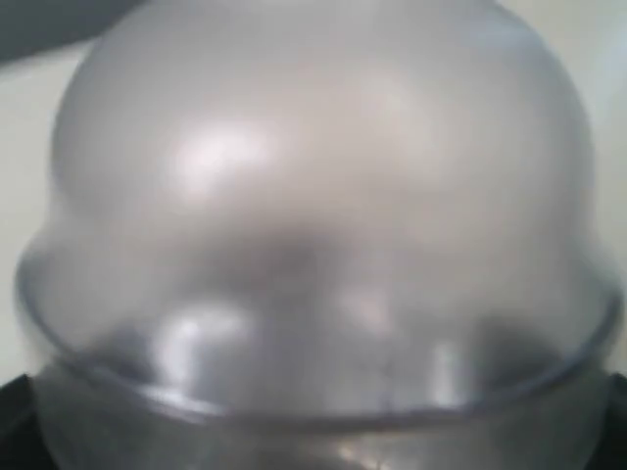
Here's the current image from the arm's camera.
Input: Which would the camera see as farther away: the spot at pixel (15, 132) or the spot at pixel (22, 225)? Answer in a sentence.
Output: The spot at pixel (15, 132) is the more distant one.
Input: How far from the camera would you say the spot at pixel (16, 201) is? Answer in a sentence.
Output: Its depth is about 0.441 metres.
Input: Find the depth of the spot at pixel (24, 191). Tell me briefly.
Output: Maybe 0.450 metres.
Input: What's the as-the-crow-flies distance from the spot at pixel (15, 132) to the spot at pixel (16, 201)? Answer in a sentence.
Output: I get 0.116 metres.
